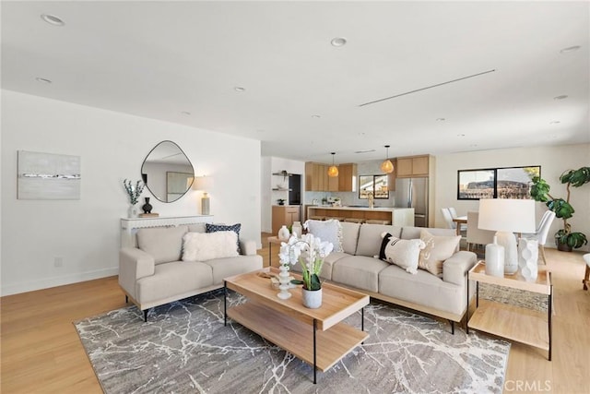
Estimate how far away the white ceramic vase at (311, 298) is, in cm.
197.6
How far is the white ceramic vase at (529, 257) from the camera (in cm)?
228.3
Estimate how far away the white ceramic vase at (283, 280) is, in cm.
224.2
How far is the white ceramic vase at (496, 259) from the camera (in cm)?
234.2
